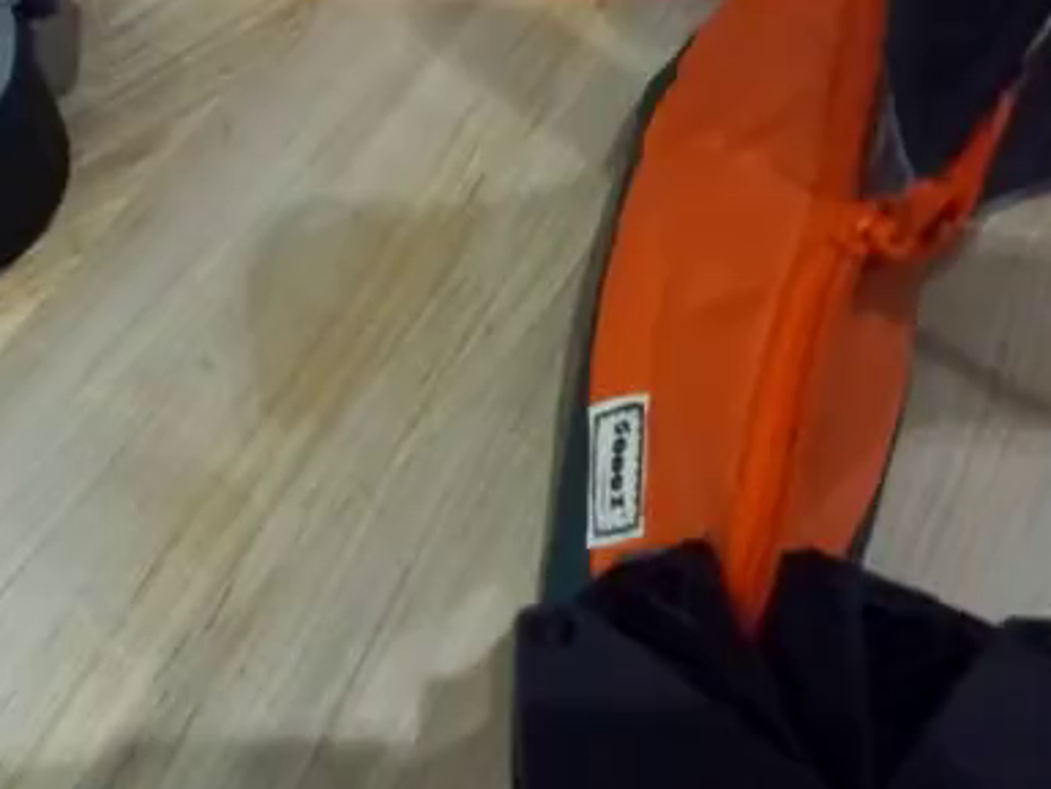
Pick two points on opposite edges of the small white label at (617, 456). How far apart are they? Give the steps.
Real size ~ 3.4 cm
Edge pixels: (616, 542), (619, 400)
Apparent size = sqrt((619 - 616)**2 + (542 - 400)**2) = 142 px
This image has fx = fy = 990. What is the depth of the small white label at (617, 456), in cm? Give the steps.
Distance = focal length * real size / apparent size = 990 * 3.4 / 142 = 23.7 cm
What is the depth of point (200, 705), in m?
0.256
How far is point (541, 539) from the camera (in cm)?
28.0
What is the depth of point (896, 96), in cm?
20.1
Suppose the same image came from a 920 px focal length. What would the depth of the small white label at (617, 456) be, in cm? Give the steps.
Distance = focal length * real size / apparent size = 920 * 3.4 / 142 = 22.0 cm
